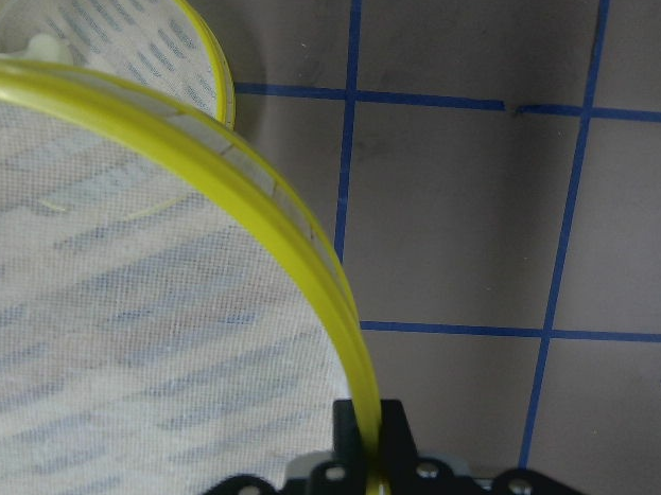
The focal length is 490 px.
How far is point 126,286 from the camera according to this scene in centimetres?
15.4

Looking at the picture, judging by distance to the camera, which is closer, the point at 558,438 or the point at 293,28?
the point at 293,28

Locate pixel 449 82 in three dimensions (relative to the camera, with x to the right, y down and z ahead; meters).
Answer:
(0.115, -0.161, 0.474)

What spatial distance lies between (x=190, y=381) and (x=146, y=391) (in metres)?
0.01

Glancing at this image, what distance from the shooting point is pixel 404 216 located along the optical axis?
0.51m

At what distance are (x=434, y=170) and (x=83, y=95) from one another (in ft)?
1.39

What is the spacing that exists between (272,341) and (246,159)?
0.07 metres

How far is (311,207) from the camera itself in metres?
0.50

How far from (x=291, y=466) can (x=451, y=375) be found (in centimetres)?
45.7

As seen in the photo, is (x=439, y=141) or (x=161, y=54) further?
(x=439, y=141)

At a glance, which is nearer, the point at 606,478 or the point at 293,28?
the point at 293,28

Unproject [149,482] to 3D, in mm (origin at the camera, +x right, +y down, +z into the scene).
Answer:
(-66, 85, 178)

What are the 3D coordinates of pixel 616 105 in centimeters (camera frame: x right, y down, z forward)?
(28.5, -14.1, 48.3)

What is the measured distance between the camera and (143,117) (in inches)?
4.15

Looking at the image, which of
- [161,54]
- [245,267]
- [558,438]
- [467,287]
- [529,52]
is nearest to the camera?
[245,267]

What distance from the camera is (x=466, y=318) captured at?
1.752 feet

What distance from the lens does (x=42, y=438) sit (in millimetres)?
170

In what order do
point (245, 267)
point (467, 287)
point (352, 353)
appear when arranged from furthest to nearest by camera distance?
point (467, 287) → point (245, 267) → point (352, 353)

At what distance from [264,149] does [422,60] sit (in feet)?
0.57

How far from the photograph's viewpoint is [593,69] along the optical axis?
1.556ft

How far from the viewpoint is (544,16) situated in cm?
46.1

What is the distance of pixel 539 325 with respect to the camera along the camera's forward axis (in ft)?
1.77

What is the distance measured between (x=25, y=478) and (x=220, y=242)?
11.3 cm
